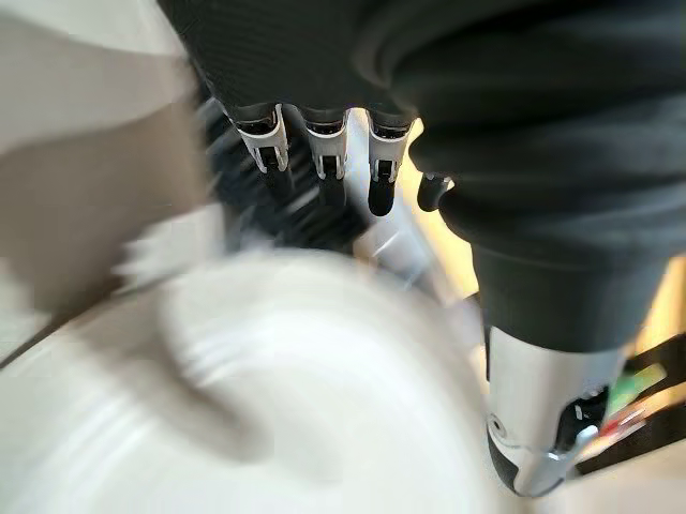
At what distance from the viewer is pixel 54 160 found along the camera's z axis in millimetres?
138

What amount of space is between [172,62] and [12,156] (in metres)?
0.074

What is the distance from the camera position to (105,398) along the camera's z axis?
7.09 inches

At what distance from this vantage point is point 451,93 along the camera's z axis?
55mm

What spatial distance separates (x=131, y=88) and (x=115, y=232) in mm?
69

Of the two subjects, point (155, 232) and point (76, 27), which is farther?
point (155, 232)

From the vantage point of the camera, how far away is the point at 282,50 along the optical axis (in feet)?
0.224

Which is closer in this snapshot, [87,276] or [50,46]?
[50,46]

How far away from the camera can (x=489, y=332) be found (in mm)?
79

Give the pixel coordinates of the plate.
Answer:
(267, 395)

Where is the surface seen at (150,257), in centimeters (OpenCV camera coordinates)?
(-11.1, -1.0, 18.7)

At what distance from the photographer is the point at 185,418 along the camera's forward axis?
0.615 feet

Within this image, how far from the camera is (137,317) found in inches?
7.27

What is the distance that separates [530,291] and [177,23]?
89 millimetres

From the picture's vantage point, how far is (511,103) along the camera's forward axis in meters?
0.050

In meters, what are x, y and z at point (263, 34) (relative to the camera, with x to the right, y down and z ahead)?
(-0.017, -0.047, 0.065)

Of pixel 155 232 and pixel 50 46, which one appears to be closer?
pixel 50 46

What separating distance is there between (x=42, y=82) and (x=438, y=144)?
0.150 m
